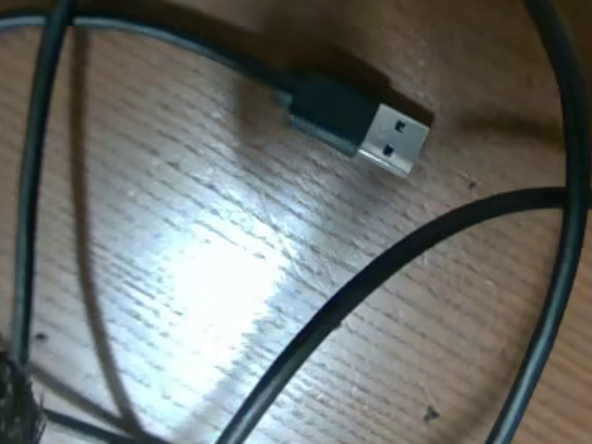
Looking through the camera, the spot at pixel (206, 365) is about 17 cm away.
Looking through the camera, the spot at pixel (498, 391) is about 15 cm away.
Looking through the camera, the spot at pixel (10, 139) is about 15 cm away.
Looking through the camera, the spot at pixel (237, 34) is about 13 cm away.
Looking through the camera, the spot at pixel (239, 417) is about 16 cm away.
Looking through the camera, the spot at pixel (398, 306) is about 15 cm away.
